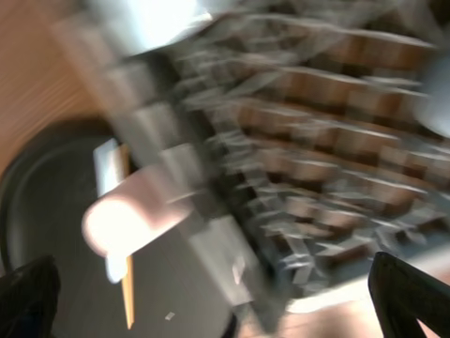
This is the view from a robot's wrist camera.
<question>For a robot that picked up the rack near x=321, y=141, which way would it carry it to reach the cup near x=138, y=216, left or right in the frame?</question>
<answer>left</answer>
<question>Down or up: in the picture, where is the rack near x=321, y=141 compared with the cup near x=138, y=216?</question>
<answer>up</answer>
